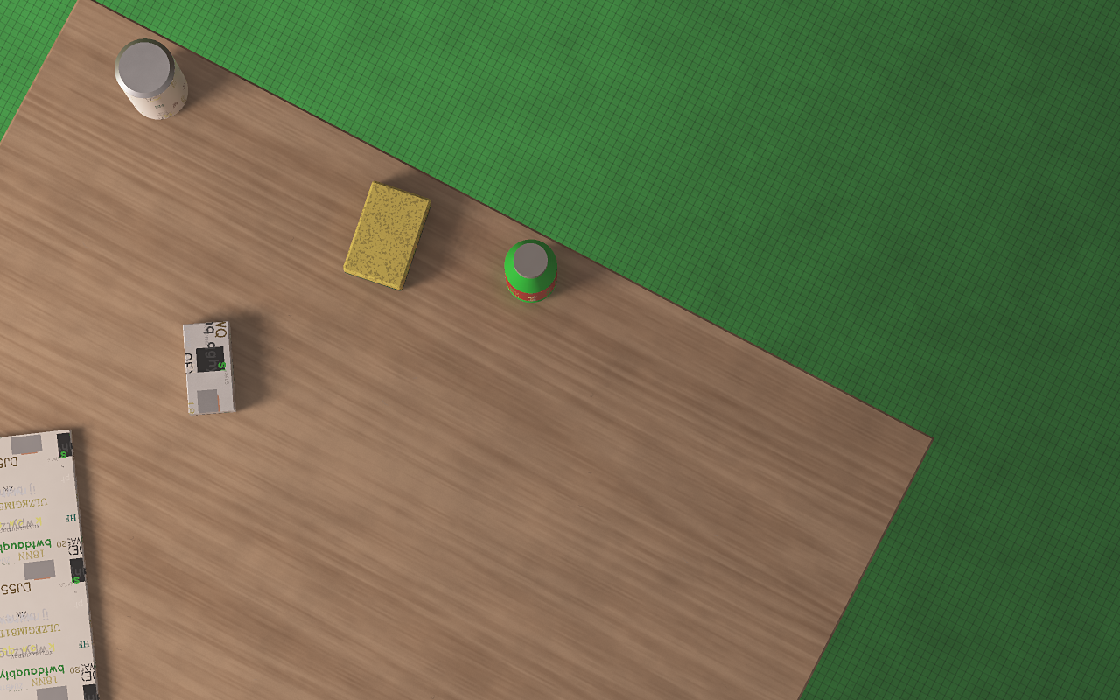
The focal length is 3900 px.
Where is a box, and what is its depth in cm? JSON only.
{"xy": [209, 367], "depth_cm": 351.2}
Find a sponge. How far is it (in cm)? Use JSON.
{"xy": [387, 235], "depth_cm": 351.9}
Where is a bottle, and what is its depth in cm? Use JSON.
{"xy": [531, 270], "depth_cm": 340.3}
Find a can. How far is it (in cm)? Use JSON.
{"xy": [151, 79], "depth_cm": 342.1}
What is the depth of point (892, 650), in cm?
424.5
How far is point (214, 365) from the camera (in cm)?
351.2
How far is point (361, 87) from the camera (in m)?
4.300
